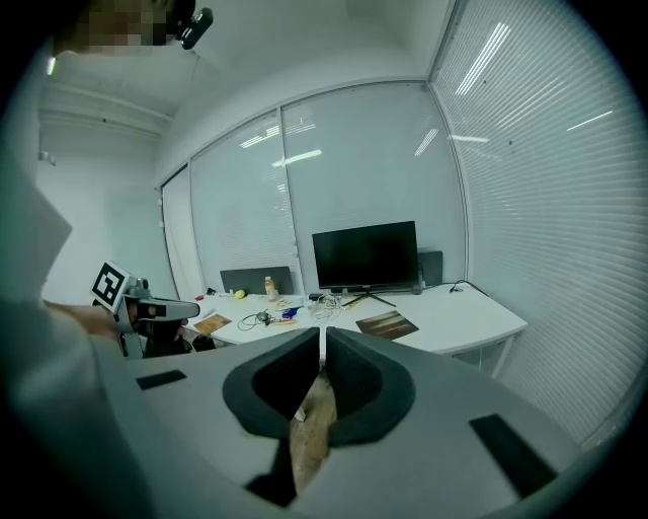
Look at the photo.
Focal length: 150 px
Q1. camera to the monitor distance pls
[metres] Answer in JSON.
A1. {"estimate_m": 0.852}

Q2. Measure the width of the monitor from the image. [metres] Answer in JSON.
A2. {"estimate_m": 0.347}

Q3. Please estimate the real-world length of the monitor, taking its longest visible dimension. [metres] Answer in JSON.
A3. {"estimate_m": 0.597}

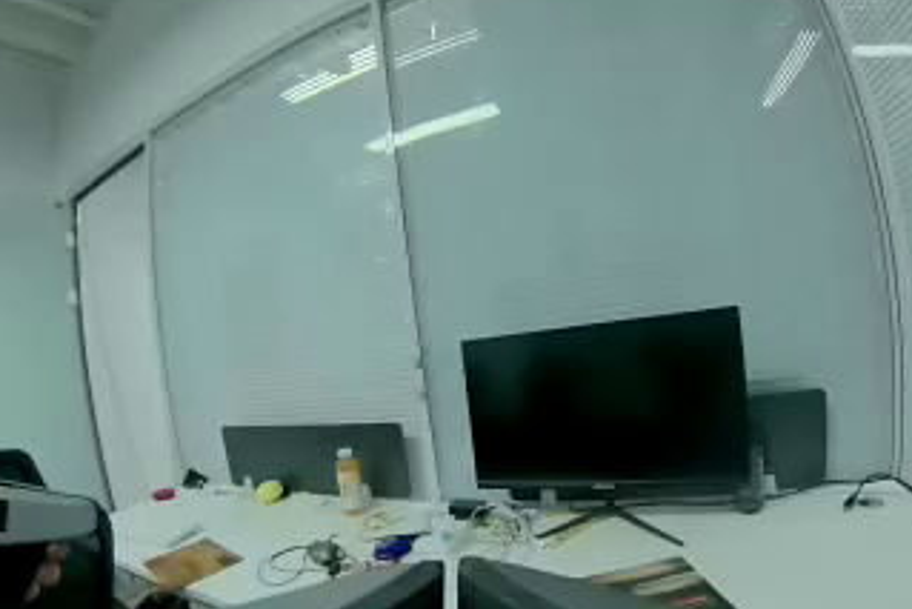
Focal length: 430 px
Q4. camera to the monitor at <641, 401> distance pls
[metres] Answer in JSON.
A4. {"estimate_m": 0.857}

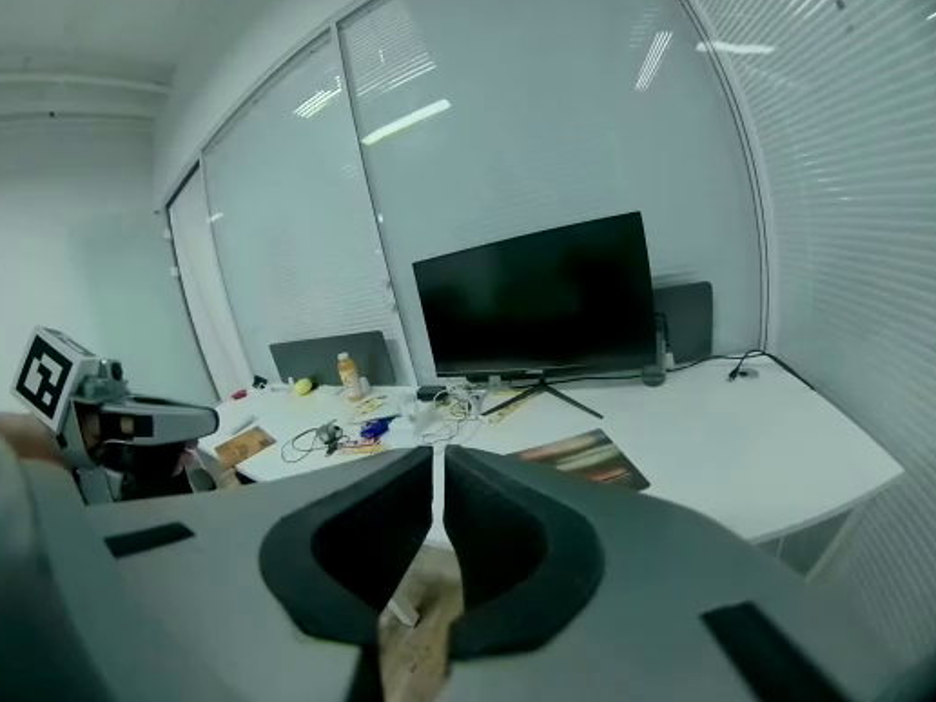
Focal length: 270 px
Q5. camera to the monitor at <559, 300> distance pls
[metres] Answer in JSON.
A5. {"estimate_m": 0.637}

